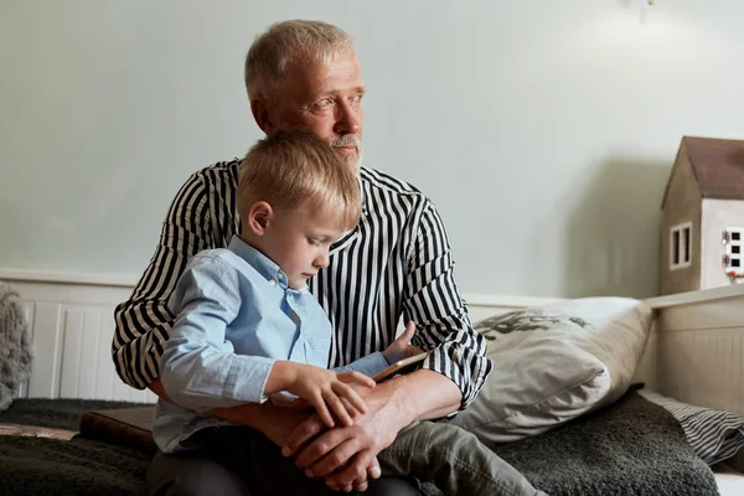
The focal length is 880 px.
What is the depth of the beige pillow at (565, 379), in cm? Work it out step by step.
Endpoints: (454, 422), (651, 309)
True size ≈ 46.1 cm
Size in the image = √((651 - 454)² + (422 - 309)²) = 227 px
Distance = focal length × true size / size in the image = 880 × 46.1 / 227 = 178.7 cm
